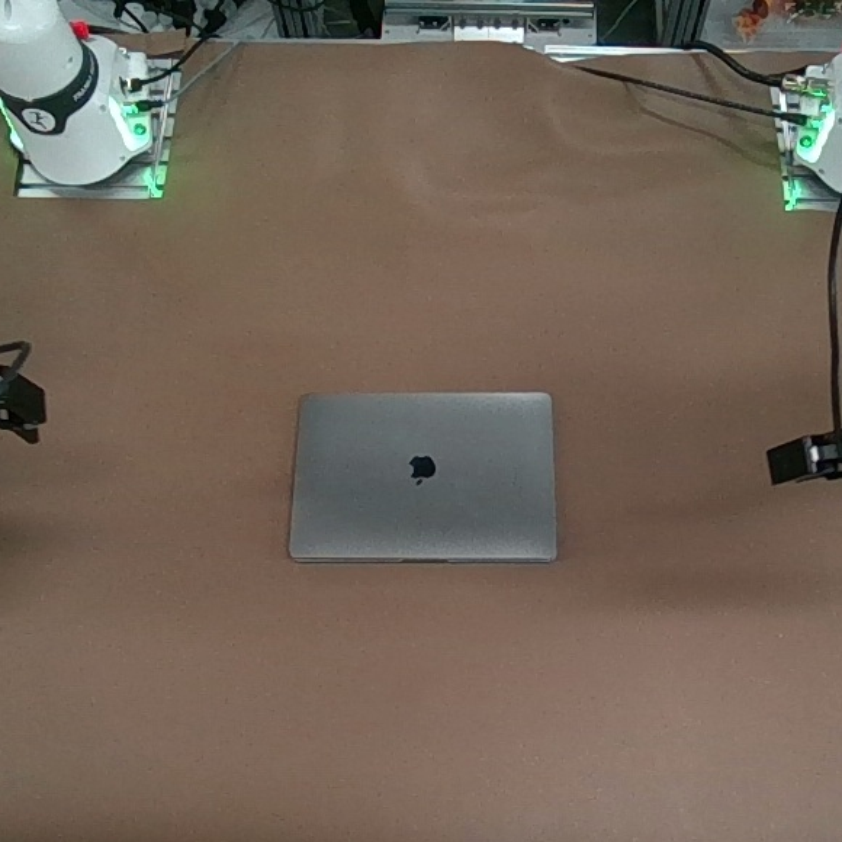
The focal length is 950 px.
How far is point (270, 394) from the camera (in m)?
1.162
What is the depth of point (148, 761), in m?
1.018
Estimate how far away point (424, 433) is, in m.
1.126
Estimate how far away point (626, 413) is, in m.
1.152
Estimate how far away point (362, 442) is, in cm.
112.2
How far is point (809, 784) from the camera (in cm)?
101.1
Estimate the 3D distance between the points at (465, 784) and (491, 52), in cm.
97.3
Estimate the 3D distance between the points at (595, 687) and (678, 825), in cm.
16.6
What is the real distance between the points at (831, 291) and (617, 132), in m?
0.352
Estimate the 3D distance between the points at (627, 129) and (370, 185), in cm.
35.5
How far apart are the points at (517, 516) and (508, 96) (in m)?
0.598
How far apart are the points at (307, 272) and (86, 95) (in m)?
0.337
